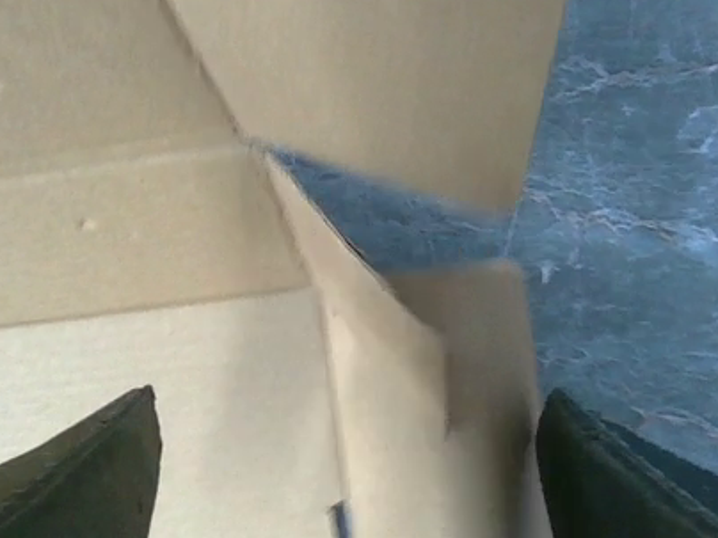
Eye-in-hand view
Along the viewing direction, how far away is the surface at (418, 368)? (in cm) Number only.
18.8
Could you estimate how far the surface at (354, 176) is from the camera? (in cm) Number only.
21.2
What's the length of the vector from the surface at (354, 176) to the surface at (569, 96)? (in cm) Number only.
5.9
